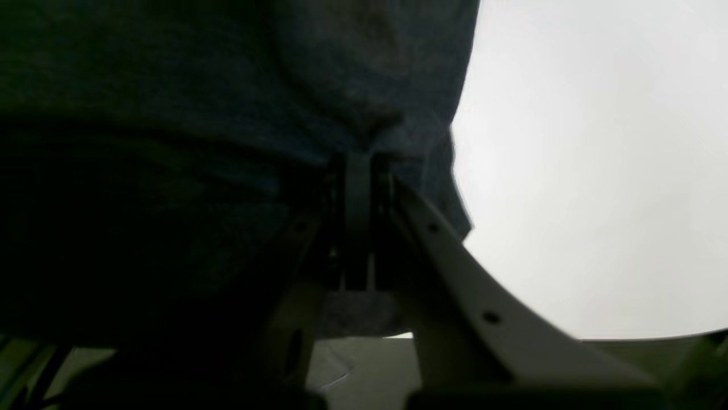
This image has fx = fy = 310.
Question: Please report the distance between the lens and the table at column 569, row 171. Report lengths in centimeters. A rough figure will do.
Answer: In this image, the depth of the table at column 569, row 171 is roughly 17 centimeters.

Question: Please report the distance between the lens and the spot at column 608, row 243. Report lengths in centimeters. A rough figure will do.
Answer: In this image, the depth of the spot at column 608, row 243 is roughly 19 centimeters.

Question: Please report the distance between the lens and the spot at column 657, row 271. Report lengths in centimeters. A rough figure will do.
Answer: In this image, the depth of the spot at column 657, row 271 is roughly 21 centimeters.

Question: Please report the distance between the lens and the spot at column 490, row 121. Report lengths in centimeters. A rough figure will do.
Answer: In this image, the depth of the spot at column 490, row 121 is roughly 16 centimeters.

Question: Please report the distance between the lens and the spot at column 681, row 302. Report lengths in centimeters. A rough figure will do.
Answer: In this image, the depth of the spot at column 681, row 302 is roughly 22 centimeters.

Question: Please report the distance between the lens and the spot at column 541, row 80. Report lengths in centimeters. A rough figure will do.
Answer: In this image, the depth of the spot at column 541, row 80 is roughly 15 centimeters.

